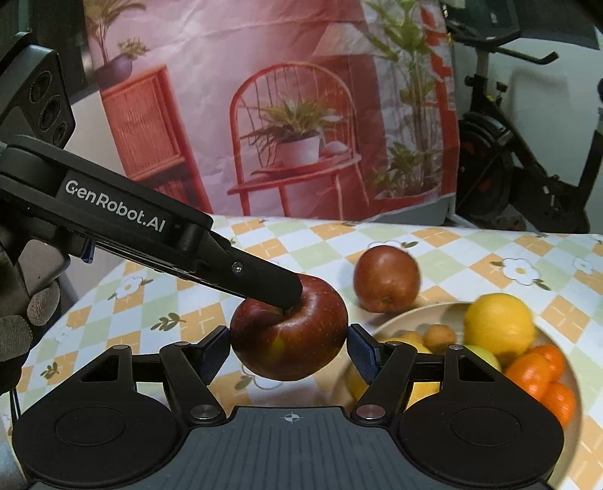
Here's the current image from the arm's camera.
Estimate depth: the spot at pixel (x=135, y=242).
Approximately 7.2 centimeters
Please tell me the depth of the spot at pixel (x=319, y=215) as seen from the camera.
Approximately 95.2 centimeters
I want to know how far the spot at pixel (x=295, y=391) is from the camera.
Approximately 21.1 centimeters
whats closer to the camera the spot at pixel (x=48, y=237) or the spot at pixel (x=59, y=320)
The spot at pixel (x=48, y=237)
I want to know how far the spot at pixel (x=325, y=339) is from the camera.
Approximately 12.9 centimeters
The spot at pixel (x=330, y=311): less than 20 centimeters from camera?
Yes
How far is the spot at pixel (x=330, y=311) to the spot at pixel (x=319, y=215)?
Approximately 84.4 centimeters
